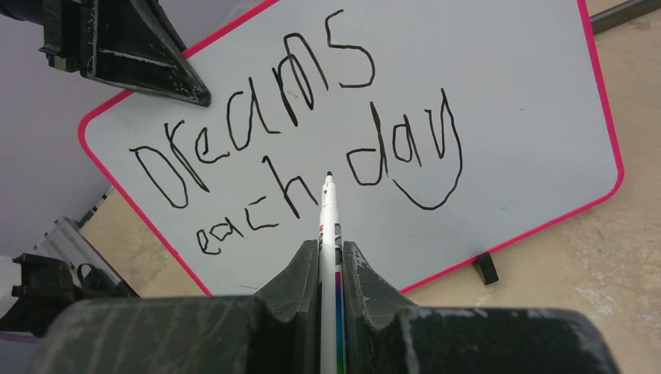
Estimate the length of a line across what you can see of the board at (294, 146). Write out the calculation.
True size ≈ 46.6 cm
Opposite edges: (86, 150), (616, 140)
Apparent size = √((616 − 86)² + (150 − 140)²) = 530 px
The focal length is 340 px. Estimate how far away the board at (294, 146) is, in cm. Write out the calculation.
Depth = focal length × true size / apparent size = 340 × 46.6 / 530 = 29.9 cm
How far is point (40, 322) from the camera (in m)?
0.40
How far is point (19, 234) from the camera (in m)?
0.63
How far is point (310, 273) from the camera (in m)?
0.10
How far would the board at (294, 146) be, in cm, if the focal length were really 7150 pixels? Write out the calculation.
Depth = focal length × true size / apparent size = 7150 × 46.6 / 530 = 628.7 cm
